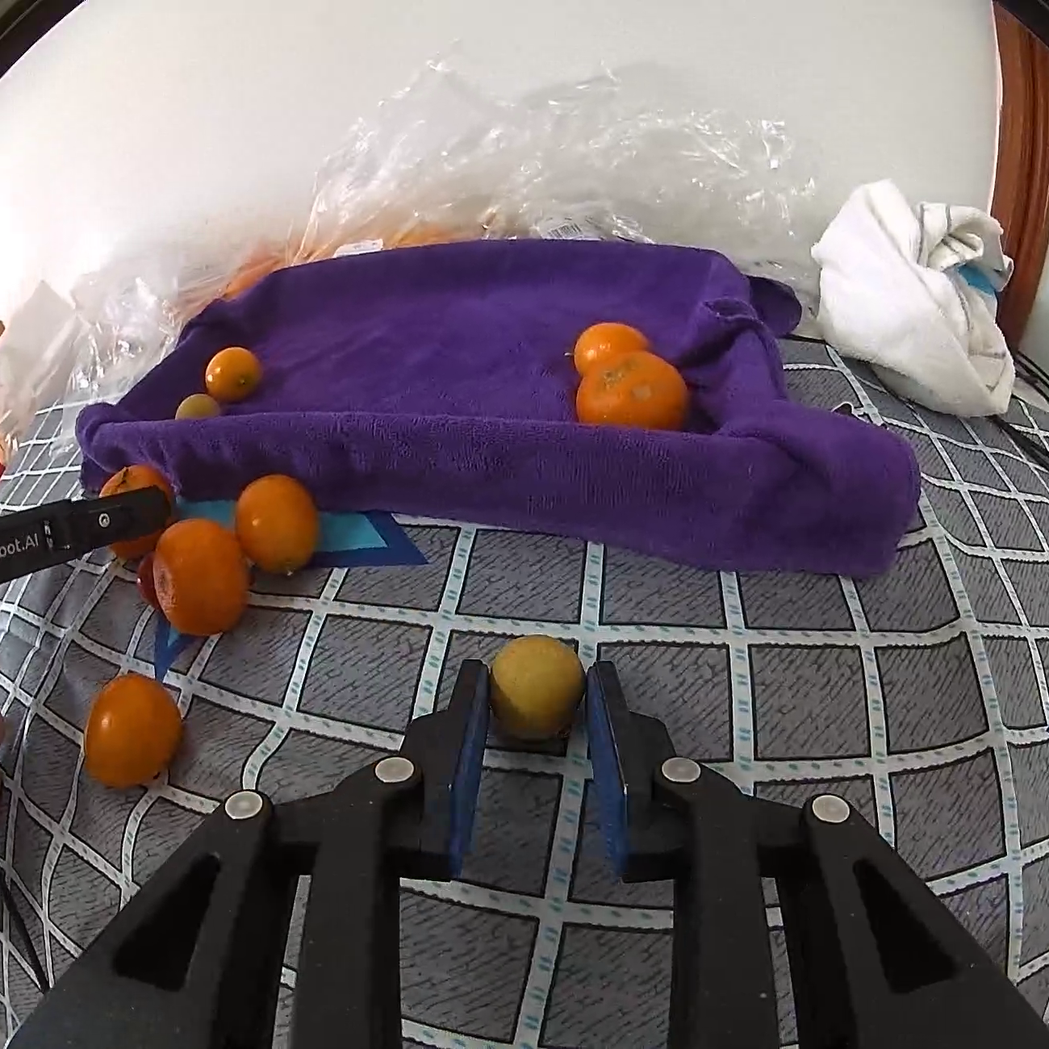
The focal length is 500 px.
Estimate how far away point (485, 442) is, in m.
0.15
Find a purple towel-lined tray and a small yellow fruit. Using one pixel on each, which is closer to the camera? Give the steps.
Purple towel-lined tray: at (448, 340), depth ≈ 25.3 cm
Small yellow fruit: at (537, 687), depth ≈ 10.7 cm
Compare the depths: 10.7 < 25.3
Closer: small yellow fruit
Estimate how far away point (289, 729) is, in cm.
12.5
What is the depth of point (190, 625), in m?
0.13
